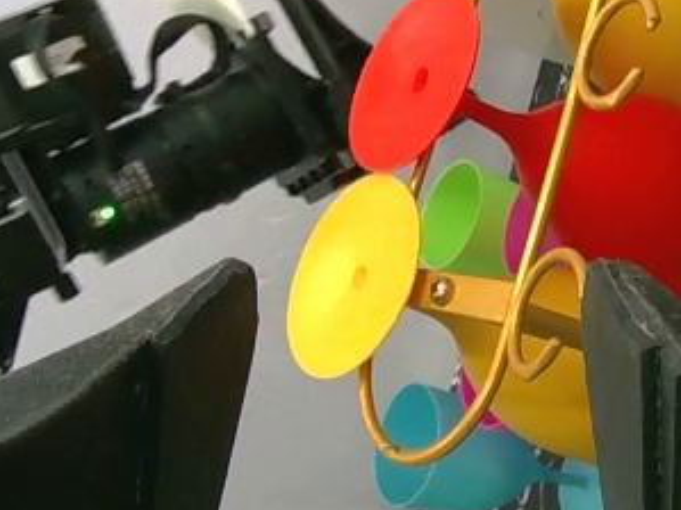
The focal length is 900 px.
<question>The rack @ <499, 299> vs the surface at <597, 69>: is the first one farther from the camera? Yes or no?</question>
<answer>no</answer>
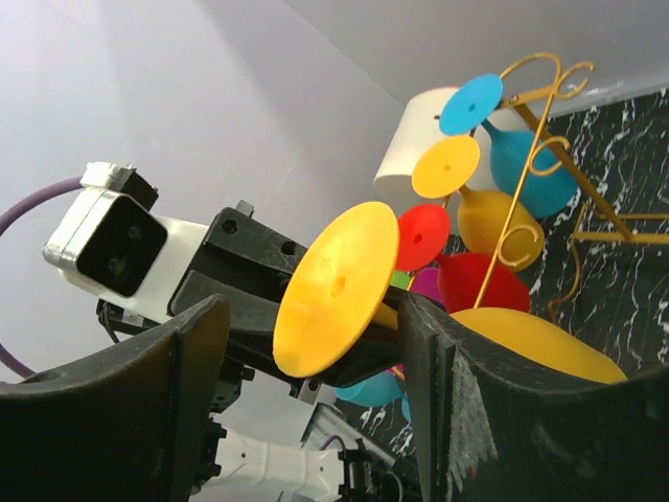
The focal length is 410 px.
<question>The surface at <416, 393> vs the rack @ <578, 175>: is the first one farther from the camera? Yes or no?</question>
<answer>no</answer>
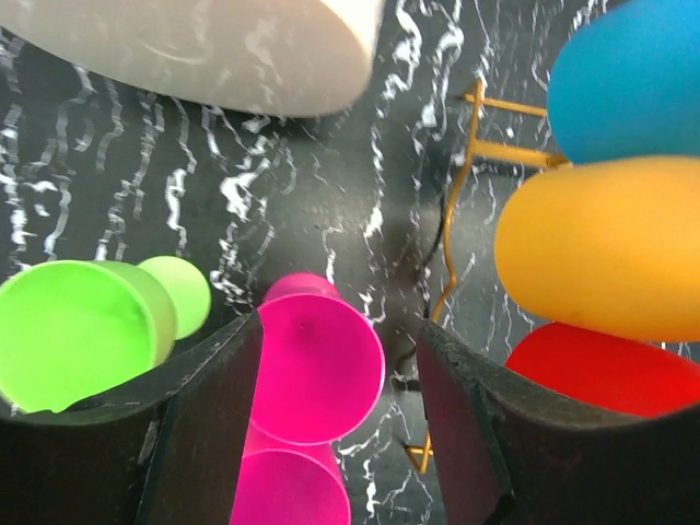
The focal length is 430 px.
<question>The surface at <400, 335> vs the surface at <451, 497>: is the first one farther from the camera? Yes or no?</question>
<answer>yes</answer>
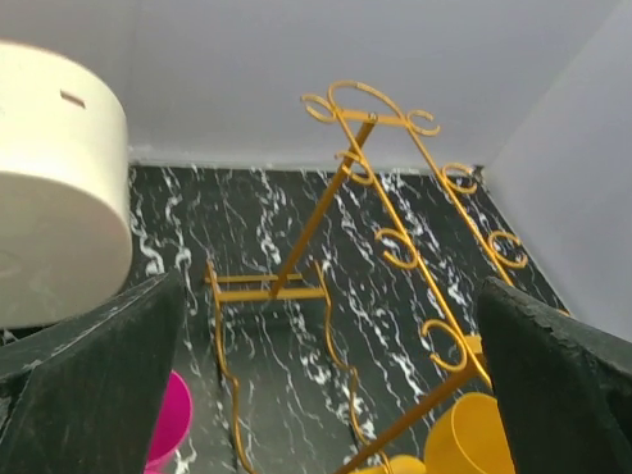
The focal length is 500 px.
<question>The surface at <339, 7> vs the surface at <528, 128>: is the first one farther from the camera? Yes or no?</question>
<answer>no</answer>
